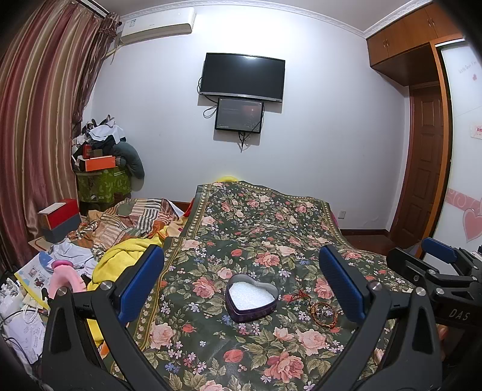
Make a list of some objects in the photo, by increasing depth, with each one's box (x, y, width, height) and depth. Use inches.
- heart-shaped box: [225, 274, 54, 49]; 10.3 in
- yellow cloth: [87, 235, 76, 111]; 17.2 in
- striped blanket: [68, 199, 109, 62]; 38.2 in
- orange box: [85, 156, 31, 15]; 47.1 in
- black flat-screen television: [199, 53, 86, 49]; 55.9 in
- small black monitor: [215, 98, 49, 36]; 59.2 in

